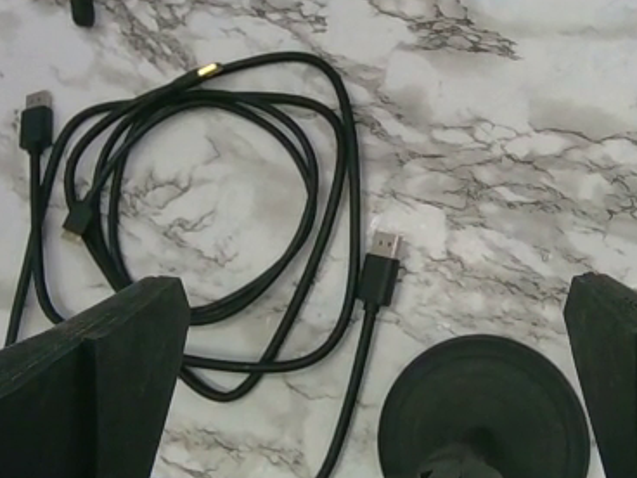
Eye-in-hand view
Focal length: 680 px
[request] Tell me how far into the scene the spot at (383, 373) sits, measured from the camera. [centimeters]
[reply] ~38.0 centimeters
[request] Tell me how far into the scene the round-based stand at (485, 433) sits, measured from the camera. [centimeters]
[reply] ~34.2 centimeters
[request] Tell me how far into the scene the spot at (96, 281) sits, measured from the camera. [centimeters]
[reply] ~44.6 centimeters
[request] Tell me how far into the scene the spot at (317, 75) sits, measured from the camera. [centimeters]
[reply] ~42.3 centimeters
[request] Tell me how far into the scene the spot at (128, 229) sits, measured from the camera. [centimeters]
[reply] ~44.5 centimeters
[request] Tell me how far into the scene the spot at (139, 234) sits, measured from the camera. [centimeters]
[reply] ~44.2 centimeters
